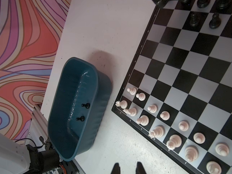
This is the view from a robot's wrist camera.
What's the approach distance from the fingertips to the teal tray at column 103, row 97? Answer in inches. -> About 8.4 inches.
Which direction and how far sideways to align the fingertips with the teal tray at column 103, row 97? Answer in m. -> Left 0.055 metres.
